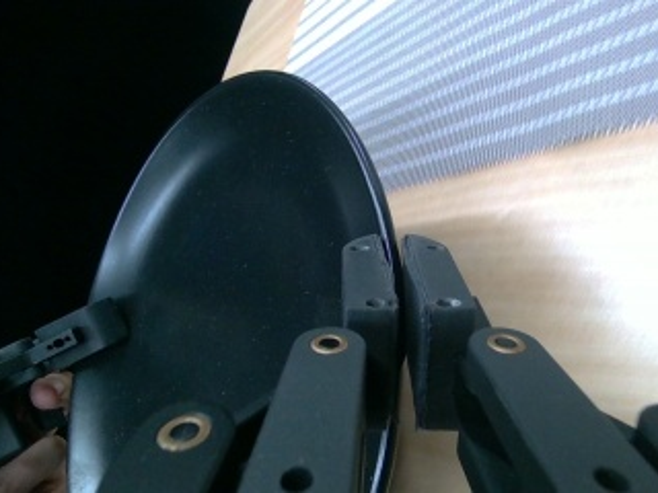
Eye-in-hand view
In three-dimensional space, how far apart are the plate at <229, 247> and point <564, 27> (m)? Leave out the unit.
=> 0.168
How do point <441, 35> and point <443, 185> compare, which is closer to the camera?
=> point <443, 185>
From where this photo was taken, how far away is point <210, 261> (m)? Leave out the unit.
=> 0.205
